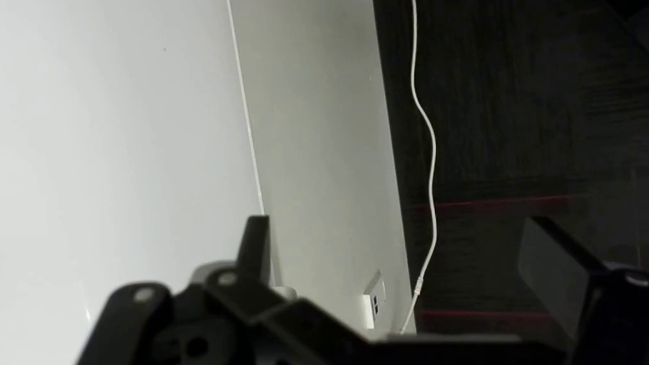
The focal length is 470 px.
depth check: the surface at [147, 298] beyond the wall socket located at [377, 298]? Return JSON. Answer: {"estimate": false}
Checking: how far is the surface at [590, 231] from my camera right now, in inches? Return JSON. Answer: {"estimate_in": 49.8}
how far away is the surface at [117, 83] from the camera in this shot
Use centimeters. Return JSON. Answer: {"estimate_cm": 35.1}
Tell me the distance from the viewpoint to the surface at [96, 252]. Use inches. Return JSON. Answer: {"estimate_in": 12.6}
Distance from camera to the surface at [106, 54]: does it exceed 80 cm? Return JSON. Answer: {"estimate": false}
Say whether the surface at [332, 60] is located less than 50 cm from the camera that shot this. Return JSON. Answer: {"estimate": false}
